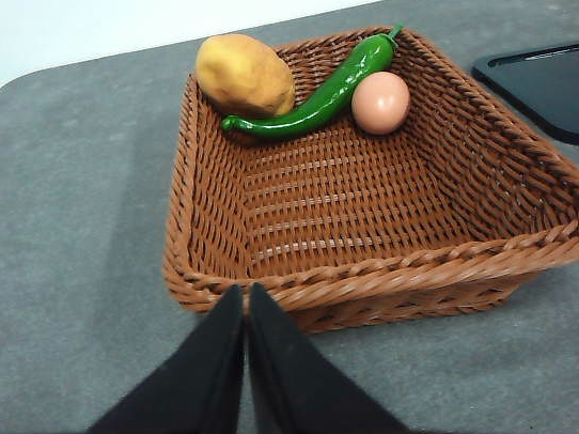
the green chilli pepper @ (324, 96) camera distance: 0.390 meters.
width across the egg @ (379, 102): 0.041 meters.
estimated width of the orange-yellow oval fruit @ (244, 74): 0.078 meters.
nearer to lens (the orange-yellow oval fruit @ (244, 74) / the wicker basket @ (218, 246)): The wicker basket.
